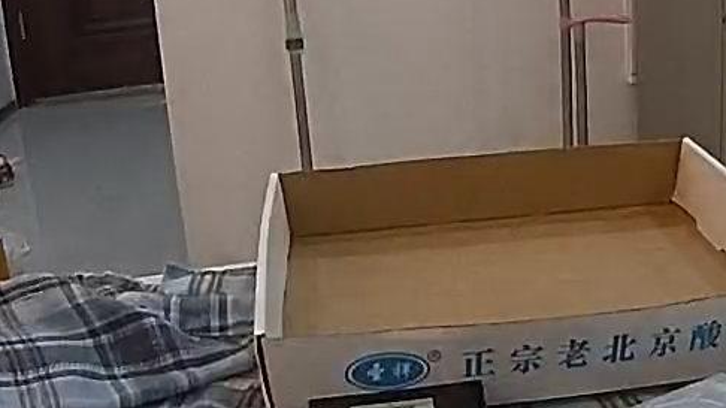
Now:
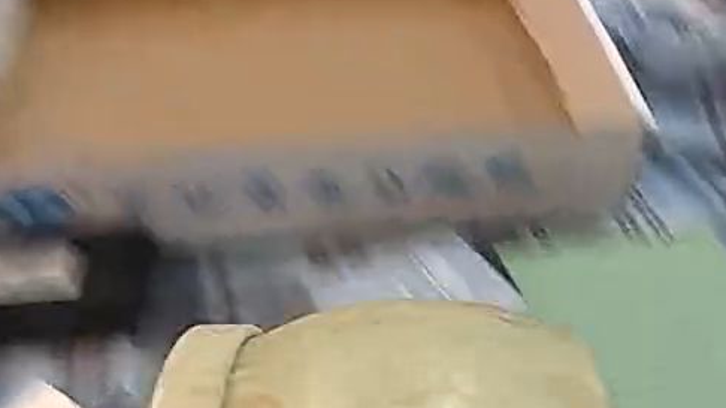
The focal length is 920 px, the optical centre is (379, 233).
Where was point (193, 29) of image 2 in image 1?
[447, 257]
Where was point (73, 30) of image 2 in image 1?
[329, 255]
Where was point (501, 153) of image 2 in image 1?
out of view
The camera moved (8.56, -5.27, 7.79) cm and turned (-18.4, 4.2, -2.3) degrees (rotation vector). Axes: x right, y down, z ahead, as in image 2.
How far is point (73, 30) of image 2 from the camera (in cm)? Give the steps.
In image 1: (329, 255)
Lens distortion: too large to triangulate
Depth by eye ≈ 39.4 cm
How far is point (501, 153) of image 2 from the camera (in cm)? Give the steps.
In image 1: out of view, so can't triangulate
Depth by eye ≈ 27.7 cm
